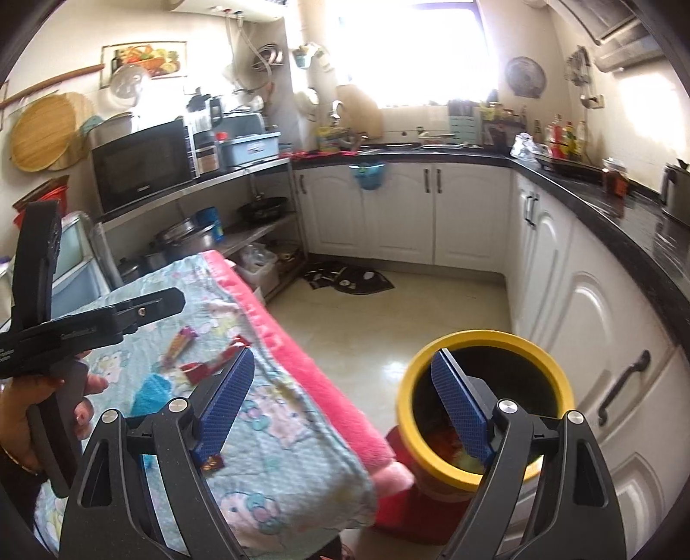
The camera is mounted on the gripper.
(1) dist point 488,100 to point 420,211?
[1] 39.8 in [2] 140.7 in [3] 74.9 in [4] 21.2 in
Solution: 1
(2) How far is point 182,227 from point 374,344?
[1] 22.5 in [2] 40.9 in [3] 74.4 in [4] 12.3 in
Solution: 2
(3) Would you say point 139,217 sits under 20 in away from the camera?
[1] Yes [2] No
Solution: 2
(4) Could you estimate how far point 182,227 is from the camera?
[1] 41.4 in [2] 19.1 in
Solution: 1
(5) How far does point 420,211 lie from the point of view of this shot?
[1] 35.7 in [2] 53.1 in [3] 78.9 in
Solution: 2
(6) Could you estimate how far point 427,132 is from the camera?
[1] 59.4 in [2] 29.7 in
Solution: 1
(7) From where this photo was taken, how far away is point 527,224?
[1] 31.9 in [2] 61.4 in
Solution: 1
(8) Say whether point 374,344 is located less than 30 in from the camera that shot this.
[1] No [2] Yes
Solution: 1
